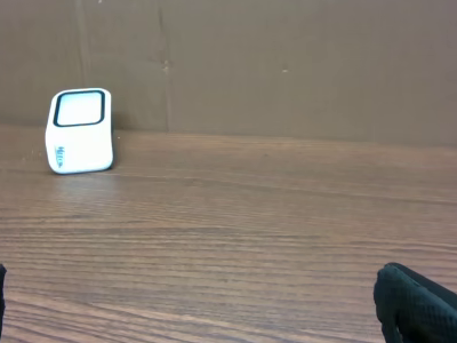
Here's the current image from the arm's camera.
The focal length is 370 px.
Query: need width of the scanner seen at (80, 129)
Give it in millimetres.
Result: Around 92 millimetres, I'd say.
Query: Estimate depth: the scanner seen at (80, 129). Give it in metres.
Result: 0.517 metres or so.
